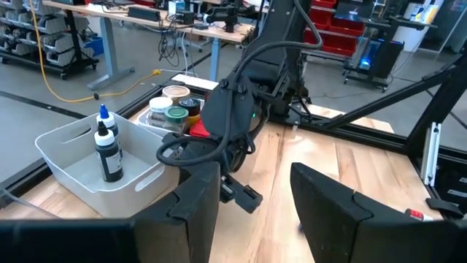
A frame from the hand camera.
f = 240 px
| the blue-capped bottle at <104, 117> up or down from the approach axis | down |
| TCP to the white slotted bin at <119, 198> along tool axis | 18.7 centimetres |
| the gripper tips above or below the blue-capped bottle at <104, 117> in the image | below |
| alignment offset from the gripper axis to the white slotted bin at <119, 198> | 17.7 centimetres left / 14.6 centimetres down |
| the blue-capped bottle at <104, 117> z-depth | 40.8 centimetres |
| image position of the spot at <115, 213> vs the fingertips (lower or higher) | lower |
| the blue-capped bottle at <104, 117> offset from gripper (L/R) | 23.8 centimetres left |
